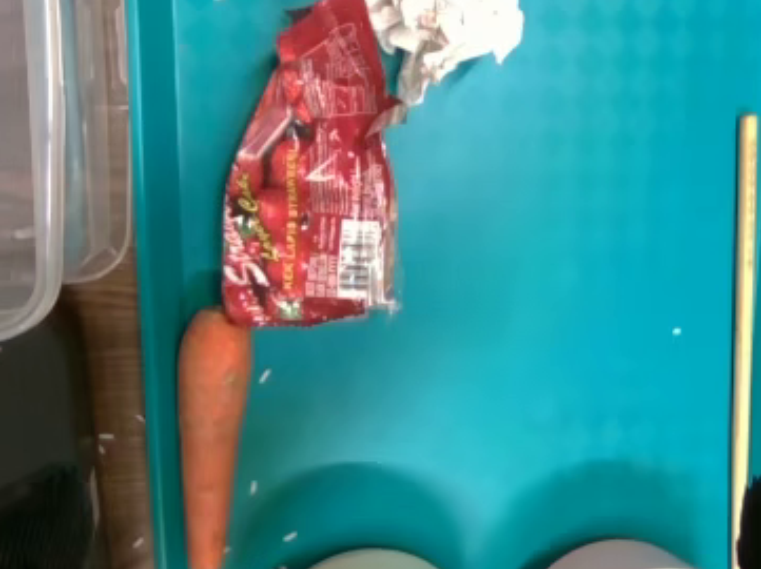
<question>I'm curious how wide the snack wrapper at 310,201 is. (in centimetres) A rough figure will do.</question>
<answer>About 6cm.</answer>
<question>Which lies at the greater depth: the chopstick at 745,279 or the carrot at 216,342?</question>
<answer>The chopstick.</answer>
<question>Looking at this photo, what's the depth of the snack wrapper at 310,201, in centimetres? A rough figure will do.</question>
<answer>About 28cm.</answer>
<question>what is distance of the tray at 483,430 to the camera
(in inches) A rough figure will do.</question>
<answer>About 13in.</answer>
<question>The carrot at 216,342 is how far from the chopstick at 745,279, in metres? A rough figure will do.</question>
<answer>About 0.25m.</answer>
